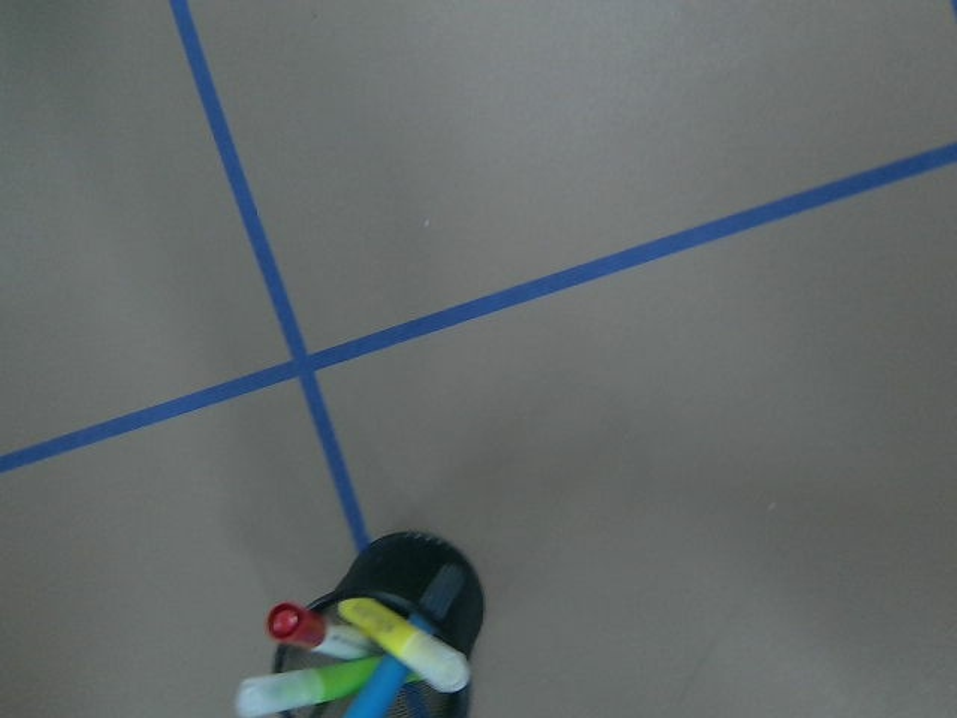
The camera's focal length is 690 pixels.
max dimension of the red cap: 1.0 inches
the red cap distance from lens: 10.9 inches
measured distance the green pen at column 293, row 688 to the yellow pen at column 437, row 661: 2.5 inches
